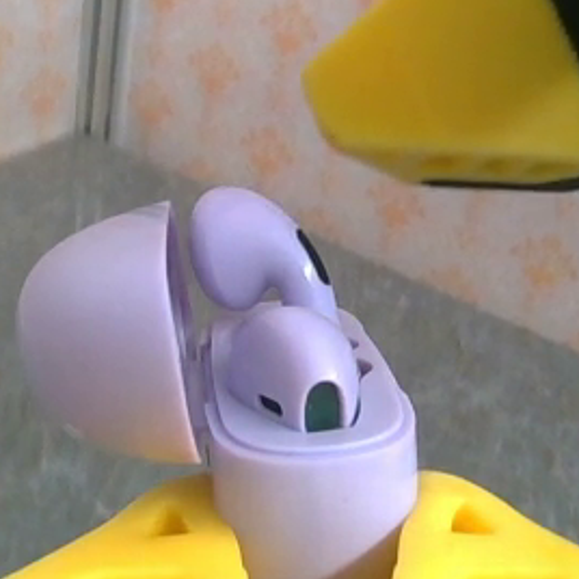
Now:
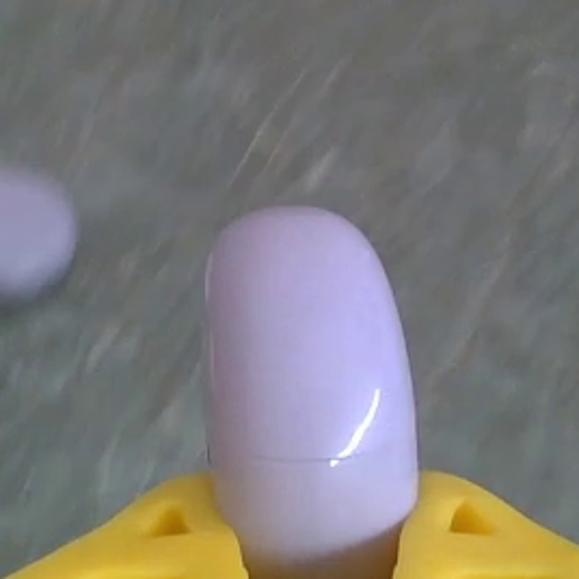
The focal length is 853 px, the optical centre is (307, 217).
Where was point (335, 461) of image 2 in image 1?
moved
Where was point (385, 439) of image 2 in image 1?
moved
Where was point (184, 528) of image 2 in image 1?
on the gripper
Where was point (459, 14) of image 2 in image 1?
hidden
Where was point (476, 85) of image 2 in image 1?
hidden
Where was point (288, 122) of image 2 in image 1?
[125, 488]
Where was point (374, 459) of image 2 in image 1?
moved
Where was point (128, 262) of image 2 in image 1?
out of view
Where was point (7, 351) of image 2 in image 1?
out of view
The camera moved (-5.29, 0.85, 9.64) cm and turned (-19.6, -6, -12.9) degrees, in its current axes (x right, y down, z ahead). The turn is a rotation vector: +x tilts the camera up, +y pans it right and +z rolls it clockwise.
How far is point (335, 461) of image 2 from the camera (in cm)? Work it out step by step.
Match in image 1: it moved, so can't triangulate
Depth by eye ≈ 7.4 cm
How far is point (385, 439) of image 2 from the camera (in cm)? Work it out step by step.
Match in image 1: it moved, so can't triangulate
Depth by eye ≈ 7.6 cm
